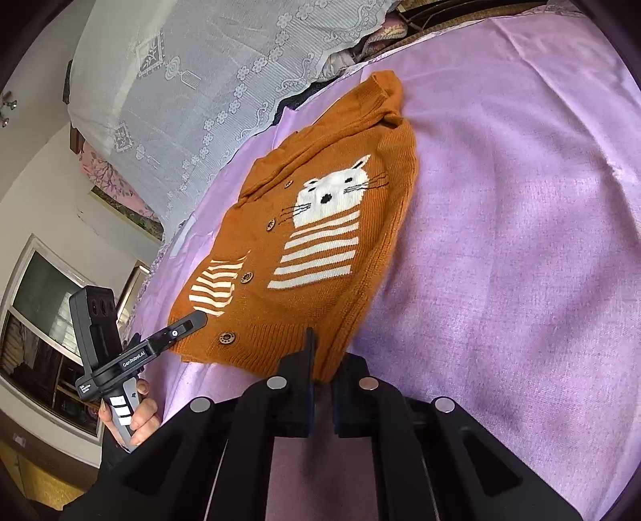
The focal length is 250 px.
<question>the depth at the spot at (262, 435) (millimeters)? Tell me briefly.</question>
<answer>About 54 mm.</answer>
<question>Camera-to-spot at (172, 152) range (millimeters)? Tell me briefly.</question>
<answer>Looks like 765 mm.</answer>
<question>How far away from the viewer does the cardigan near (320, 224) sit (millimeters)? Answer in a sentence.</question>
<answer>The camera is 182 mm from the cardigan near (320, 224).</answer>
<question>Give a pixel on a purple cloth, and its distance along the optical axis in millimeters.</question>
<answer>(521, 240), 80 mm</answer>
